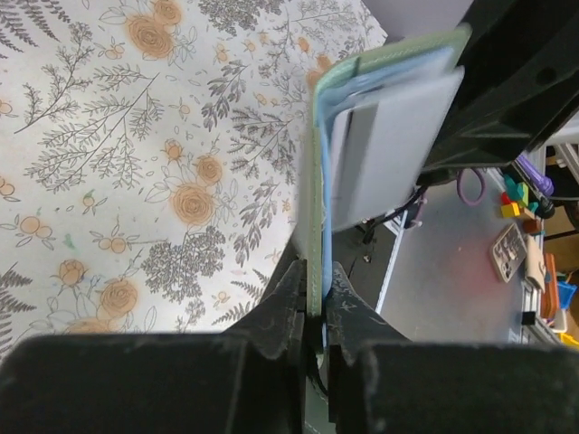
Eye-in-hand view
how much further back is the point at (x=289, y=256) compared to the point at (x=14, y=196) 0.134 m.
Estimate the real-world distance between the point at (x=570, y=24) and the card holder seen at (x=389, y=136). 0.096 m.
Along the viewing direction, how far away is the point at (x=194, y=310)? 0.354 m.
